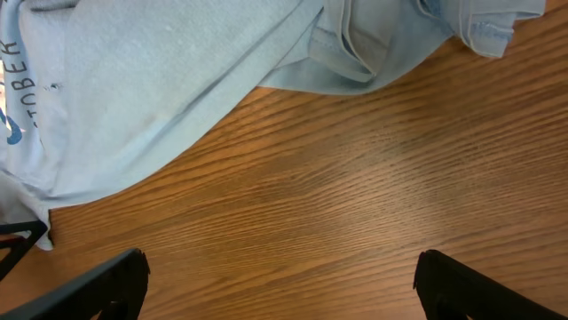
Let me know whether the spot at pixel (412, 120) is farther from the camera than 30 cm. No.
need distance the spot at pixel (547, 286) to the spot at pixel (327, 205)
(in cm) ~17.8 cm.
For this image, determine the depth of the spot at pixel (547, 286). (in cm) ~22.1 cm.
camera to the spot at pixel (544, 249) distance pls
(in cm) ~20.6 cm.
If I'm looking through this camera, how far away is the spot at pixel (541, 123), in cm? ~16.8 cm.
